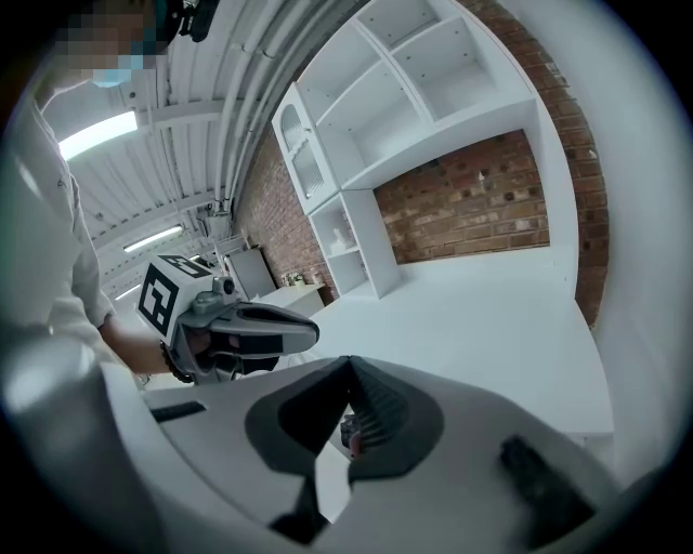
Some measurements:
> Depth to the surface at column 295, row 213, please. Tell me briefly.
It's roughly 1.59 m from the lens.
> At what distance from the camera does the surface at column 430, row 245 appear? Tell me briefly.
0.81 m, roughly.
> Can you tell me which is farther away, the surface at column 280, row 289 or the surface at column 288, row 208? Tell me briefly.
My answer is the surface at column 280, row 289.
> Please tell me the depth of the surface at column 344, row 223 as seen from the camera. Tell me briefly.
It's roughly 1.01 m from the lens.
